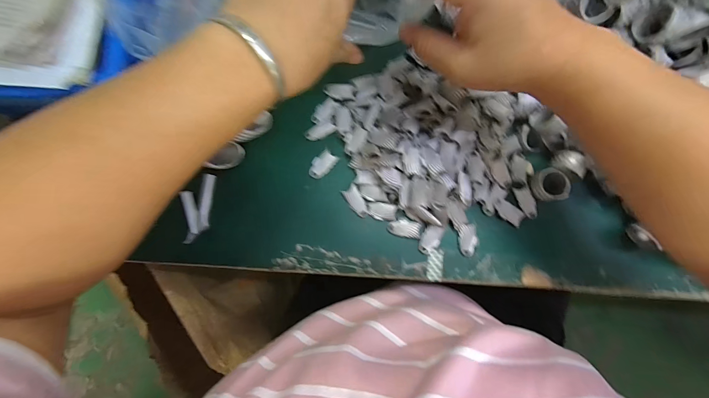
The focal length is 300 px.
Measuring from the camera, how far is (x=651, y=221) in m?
0.19

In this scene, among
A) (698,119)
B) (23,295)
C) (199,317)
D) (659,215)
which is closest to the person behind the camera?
(23,295)

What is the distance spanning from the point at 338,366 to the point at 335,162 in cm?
17.4

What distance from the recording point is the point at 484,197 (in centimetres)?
28.2

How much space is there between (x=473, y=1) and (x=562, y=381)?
22.2 centimetres

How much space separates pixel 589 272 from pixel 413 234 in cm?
16.8

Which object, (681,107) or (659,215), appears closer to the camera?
(681,107)

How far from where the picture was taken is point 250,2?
0.17 metres

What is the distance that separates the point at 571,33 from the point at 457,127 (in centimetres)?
10.7

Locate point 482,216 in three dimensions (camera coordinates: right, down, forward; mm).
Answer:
(121, 16, 284)

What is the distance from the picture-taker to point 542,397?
171 millimetres

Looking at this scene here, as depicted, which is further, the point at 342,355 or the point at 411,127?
the point at 411,127

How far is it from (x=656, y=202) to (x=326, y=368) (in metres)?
0.23

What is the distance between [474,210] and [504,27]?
0.16 meters

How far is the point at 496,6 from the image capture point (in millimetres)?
165

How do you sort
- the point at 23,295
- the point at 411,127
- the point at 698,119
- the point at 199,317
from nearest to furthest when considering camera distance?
the point at 23,295 < the point at 698,119 < the point at 411,127 < the point at 199,317

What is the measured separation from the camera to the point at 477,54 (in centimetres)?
18.1

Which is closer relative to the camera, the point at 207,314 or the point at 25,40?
the point at 25,40

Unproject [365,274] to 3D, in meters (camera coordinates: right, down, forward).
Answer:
(0.010, 0.070, 0.280)

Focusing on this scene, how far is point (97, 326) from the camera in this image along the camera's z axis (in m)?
0.98

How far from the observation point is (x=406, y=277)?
0.916 feet

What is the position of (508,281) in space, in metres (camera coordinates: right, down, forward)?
(0.142, 0.076, 0.277)

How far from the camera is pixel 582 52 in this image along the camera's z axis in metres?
0.17
